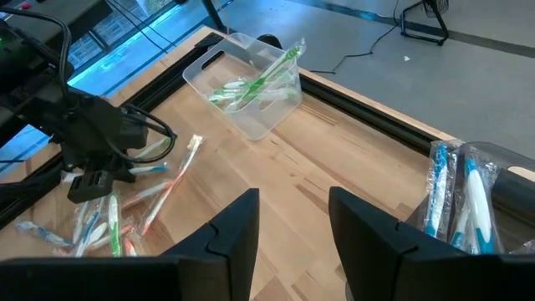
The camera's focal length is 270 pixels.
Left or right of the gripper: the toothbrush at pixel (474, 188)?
Right.
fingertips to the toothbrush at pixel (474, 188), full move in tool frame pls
Right 16.6 cm, down 5.8 cm, forward 11.2 cm.
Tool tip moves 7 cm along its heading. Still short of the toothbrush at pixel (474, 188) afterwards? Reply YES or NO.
YES.
